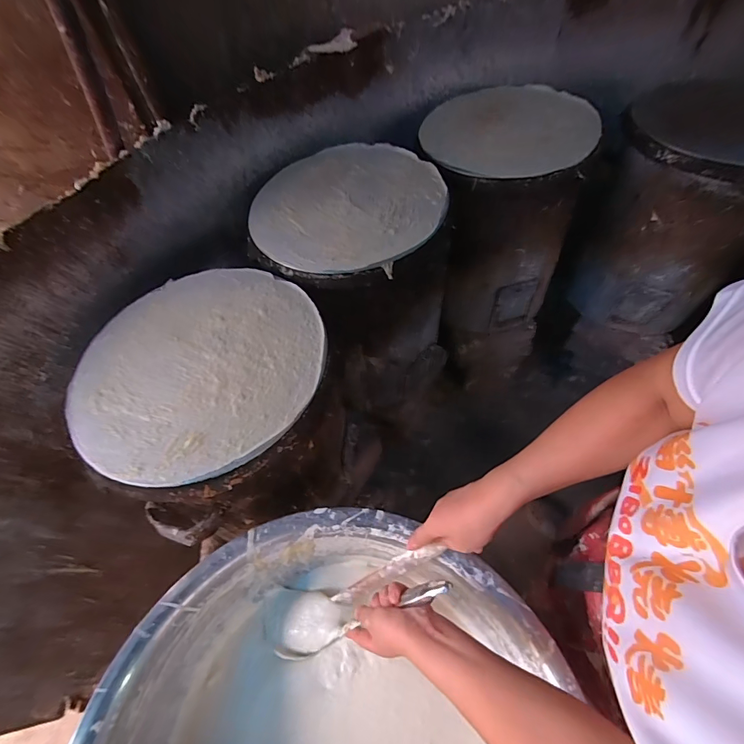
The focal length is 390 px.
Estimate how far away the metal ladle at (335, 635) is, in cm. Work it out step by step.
Edges: (274, 603), (450, 588)
Physical span ~ 23.1 cm
Span in the image = sqrt((450 - 274)**2 + (603 - 588)**2) = 177 px
Distance = focal length * physical span / span in the image = 390 * 23.1 / 177 = 50.9 cm
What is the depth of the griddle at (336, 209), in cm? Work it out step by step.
Edges: (248, 220), (448, 198)
Physical span ~ 38.3 cm
Span in the image = sqrt((448 - 248)**2 + (220 - 198)**2) = 201 px
Distance = focal length * physical span / span in the image = 390 * 38.3 / 201 = 74.3 cm
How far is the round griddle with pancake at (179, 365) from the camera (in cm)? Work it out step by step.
Edges: (71, 380), (321, 380)
Physical span ~ 37.2 cm
Span in the image = 321 - 71 = 250 px
Distance = focal length * physical span / span in the image = 390 * 37.2 / 250 = 58.0 cm
